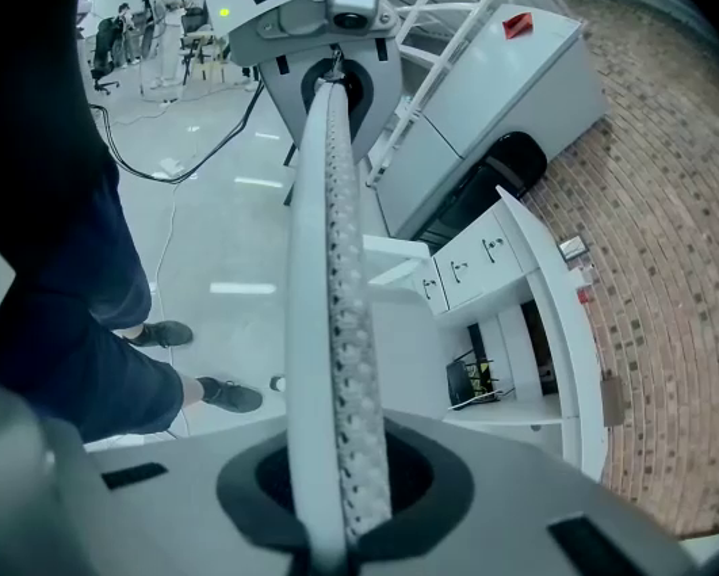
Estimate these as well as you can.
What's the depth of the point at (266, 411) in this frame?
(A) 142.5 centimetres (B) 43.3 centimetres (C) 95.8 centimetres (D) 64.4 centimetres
D
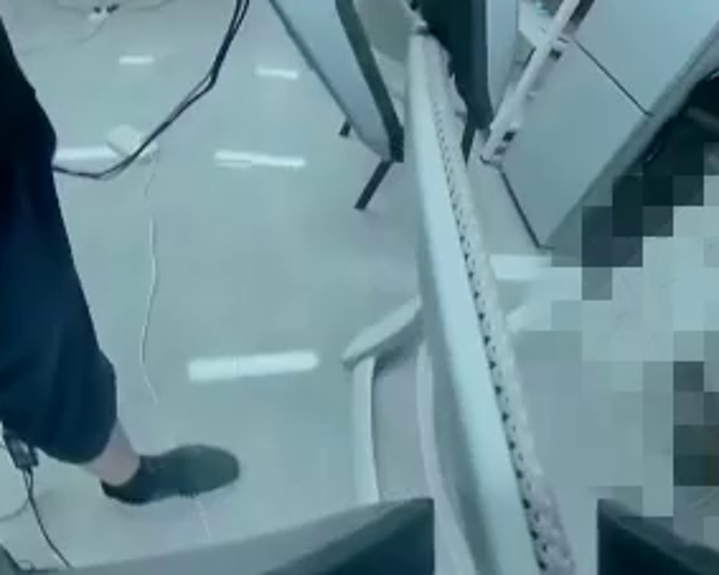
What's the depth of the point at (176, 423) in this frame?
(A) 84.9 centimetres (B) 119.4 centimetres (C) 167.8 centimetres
A
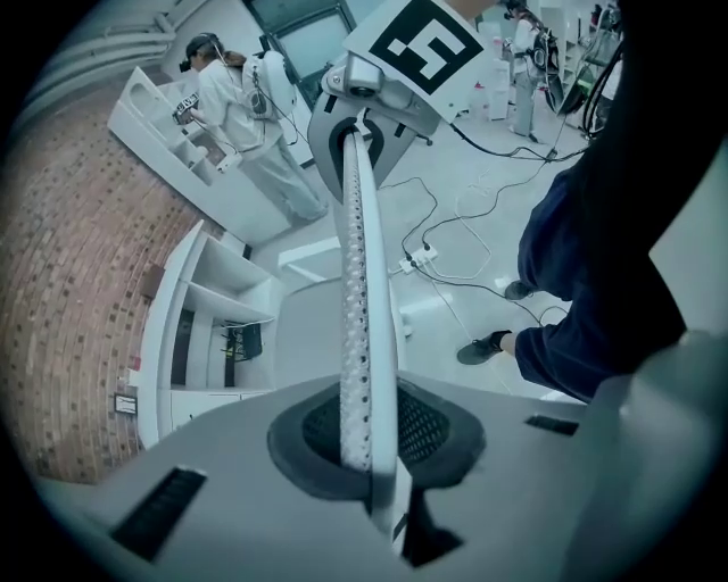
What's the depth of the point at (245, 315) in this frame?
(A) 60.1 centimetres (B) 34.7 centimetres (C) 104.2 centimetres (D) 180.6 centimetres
C
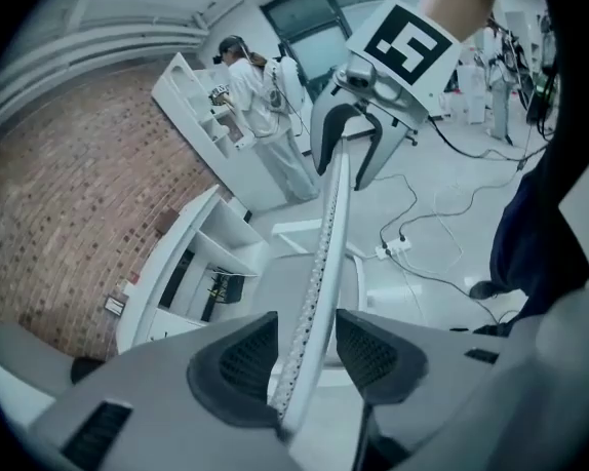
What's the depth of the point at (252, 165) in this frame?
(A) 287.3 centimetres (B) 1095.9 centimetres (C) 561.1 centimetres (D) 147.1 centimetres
D
